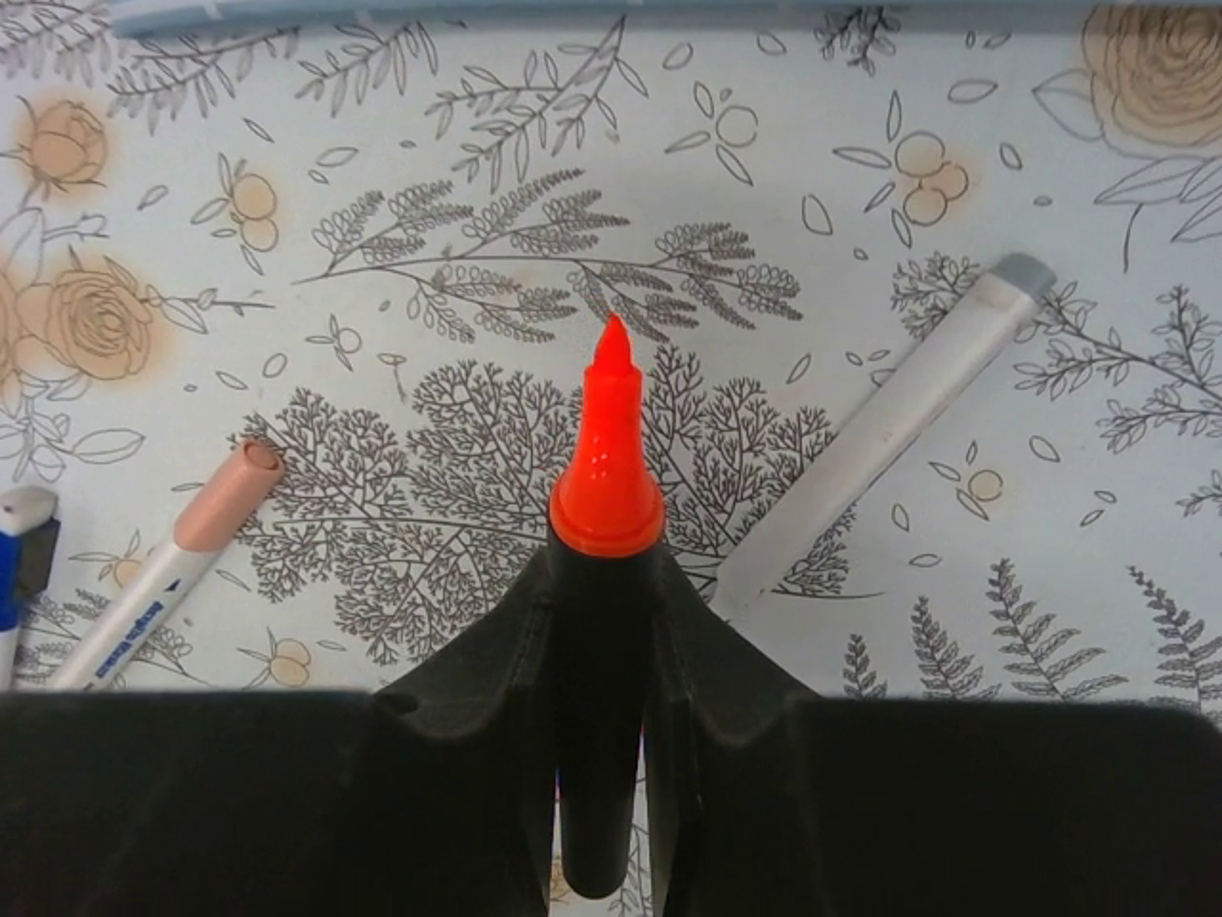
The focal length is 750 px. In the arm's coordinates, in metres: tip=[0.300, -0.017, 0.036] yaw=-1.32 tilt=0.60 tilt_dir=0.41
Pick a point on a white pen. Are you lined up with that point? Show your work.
White pen: at (249, 476)
Spot straight below the gripper: (604, 563)
Offset right in the image ≈ -0.085 m
Offset up in the image ≈ 0.009 m
Image right, in the arm's axes = (cos(yaw), sin(yaw)) = (cos(-1.32), sin(-1.32)) = (0.248, -0.969)
Image up, in the arm's axes = (-sin(yaw), cos(yaw)) = (0.969, 0.248)
Move = offset right · image right + offset up · image up = -0.085 · (0.248, -0.969) + 0.009 · (0.969, 0.248) = (-0.012, 0.085) m
Target = tip + move = (0.300, -0.017) + (-0.012, 0.085) = (0.288, 0.068) m
Length of the move = √((-0.012)² + 0.085²) = 0.086 m
Lined up (within 0.02 m)? 0.086 ≥ 0.02, so no
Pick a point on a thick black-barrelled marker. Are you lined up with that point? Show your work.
Thick black-barrelled marker: at (604, 545)
Spot straight below the gripper: (604, 563)
Offset right in the image ≈ 0.005 m
Offset up in the image ≈ 0.021 m
Image right, in the arm's axes = (cos(yaw), sin(yaw)) = (cos(-1.32), sin(-1.32)) = (0.248, -0.969)
Image up, in the arm's axes = (-sin(yaw), cos(yaw)) = (0.969, 0.248)
Move = offset right · image right + offset up · image up = 0.005 · (0.248, -0.969) + 0.021 · (0.969, 0.248) = (0.022, 0.000) m
Target = tip + move = (0.300, -0.017) + (0.022, 0.000) = (0.322, -0.017) m
Length of the move = √(0.022² + 0.000²) = 0.022 m
Lined up (within 0.02 m)? 0.022 ≥ 0.02, so no
